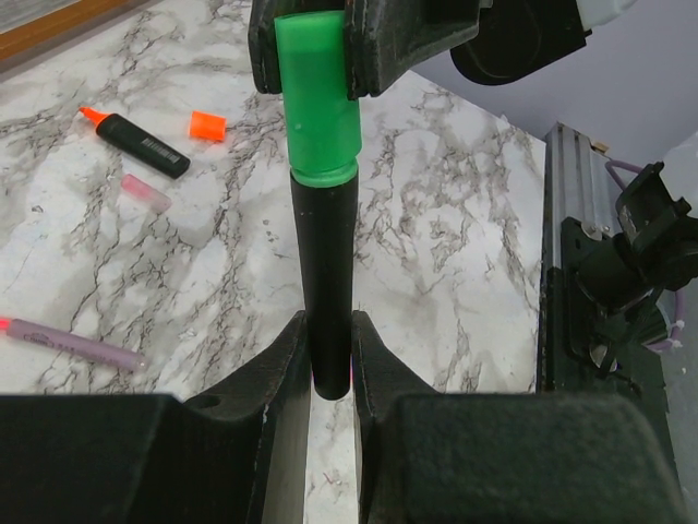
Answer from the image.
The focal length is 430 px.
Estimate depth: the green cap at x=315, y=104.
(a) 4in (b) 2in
(a) 4in
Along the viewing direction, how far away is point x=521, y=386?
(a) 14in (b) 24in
(a) 14in
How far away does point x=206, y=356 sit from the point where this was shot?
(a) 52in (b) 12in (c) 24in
(b) 12in
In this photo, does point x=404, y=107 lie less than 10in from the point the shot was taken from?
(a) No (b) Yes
(a) No
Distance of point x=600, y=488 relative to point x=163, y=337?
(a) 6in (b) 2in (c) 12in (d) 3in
(c) 12in
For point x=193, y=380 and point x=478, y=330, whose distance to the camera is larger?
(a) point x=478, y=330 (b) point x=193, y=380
(a) point x=478, y=330
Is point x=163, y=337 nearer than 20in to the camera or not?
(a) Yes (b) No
(a) Yes
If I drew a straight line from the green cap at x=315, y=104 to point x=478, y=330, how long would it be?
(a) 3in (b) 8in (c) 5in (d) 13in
(d) 13in
